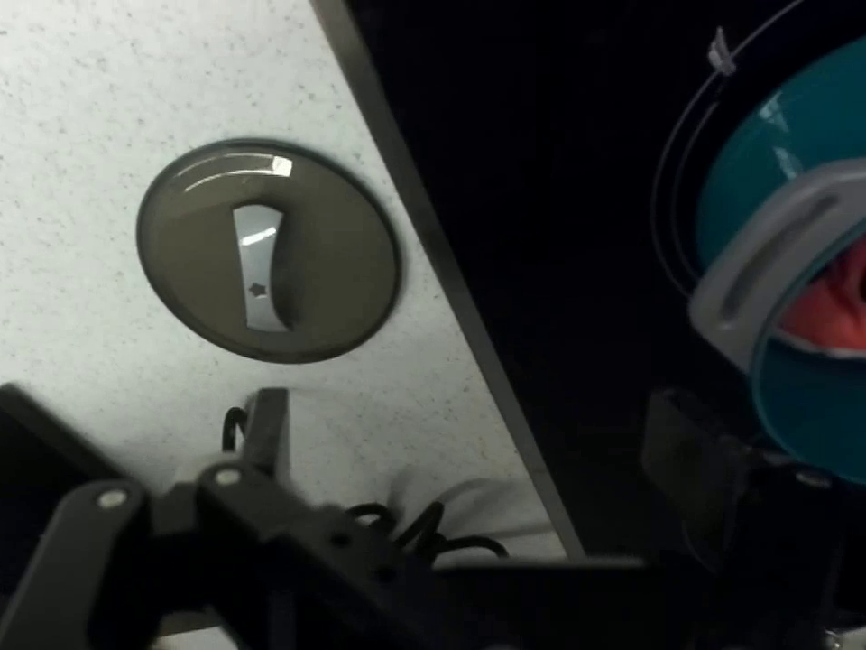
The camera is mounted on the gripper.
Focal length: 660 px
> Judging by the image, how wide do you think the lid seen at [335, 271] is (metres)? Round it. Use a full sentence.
The real width of the lid seen at [335, 271] is roughly 0.11 m.
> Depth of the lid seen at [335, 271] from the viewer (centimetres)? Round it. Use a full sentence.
Seen from the camera, the lid seen at [335, 271] lies at a depth of 27 cm.
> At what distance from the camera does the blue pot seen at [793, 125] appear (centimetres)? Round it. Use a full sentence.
The z-distance from the camera to the blue pot seen at [793, 125] is 18 cm.
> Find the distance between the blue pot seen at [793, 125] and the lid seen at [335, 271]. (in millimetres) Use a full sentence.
The straight-line distance between the blue pot seen at [793, 125] and the lid seen at [335, 271] is 158 mm.
